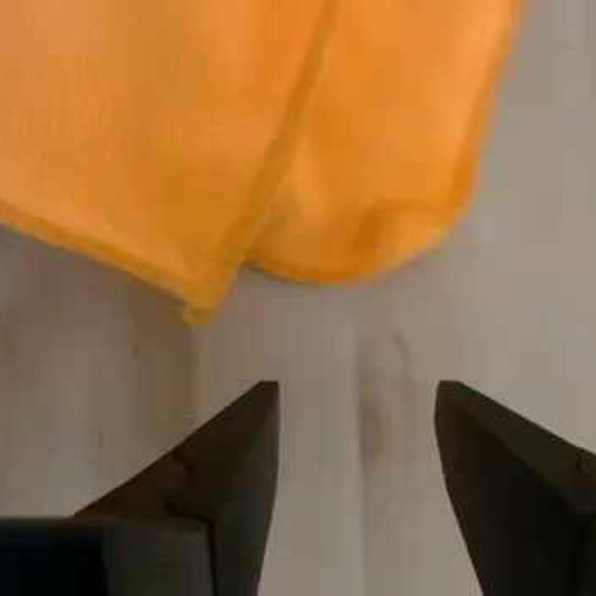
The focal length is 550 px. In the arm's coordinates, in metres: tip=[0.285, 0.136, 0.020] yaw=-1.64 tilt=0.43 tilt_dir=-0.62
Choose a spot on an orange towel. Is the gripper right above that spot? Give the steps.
Orange towel: pixel (180, 134)
Spot straight below the gripper: (321, 380)
Error right in the picture ~ -0.036 m
Error up in the picture ~ 0.059 m
Picture right, in the arm's axes = (cos(yaw), sin(yaw)) = (cos(-1.64), sin(-1.64)) = (-0.069, -0.998)
Picture up, in the arm's axes = (-sin(yaw), cos(yaw)) = (0.998, -0.069)
Move = error right * picture right + error up * picture up = -0.036 * (-0.069, -0.998) + 0.059 * (0.998, -0.069) = (0.061, 0.032) m
Target = tip + move = (0.285, 0.136) + (0.061, 0.032) = (0.346, 0.168) m
Length of the move = sqrt(0.061**2 + 0.032**2) = 0.069 m
Lined up (within 0.02 m)? 0.069 >= 0.02, so no
